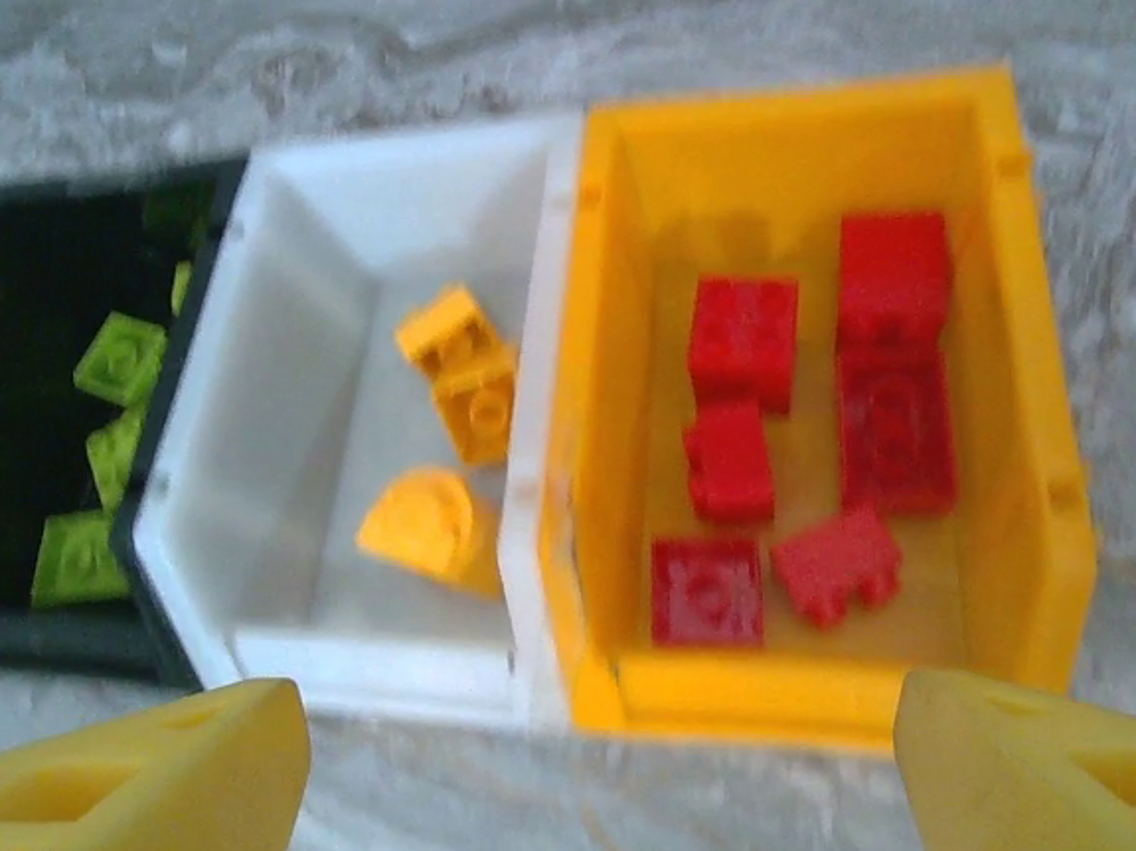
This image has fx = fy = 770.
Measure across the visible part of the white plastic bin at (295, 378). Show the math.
Physical size ≈ 18.4 cm
Edges: (323, 712), (373, 137)
Size in pixels = √((373 - 323)² + (712 - 137)²) = 577 px
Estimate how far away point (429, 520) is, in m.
0.229
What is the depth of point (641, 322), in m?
0.259
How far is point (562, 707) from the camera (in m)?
0.209
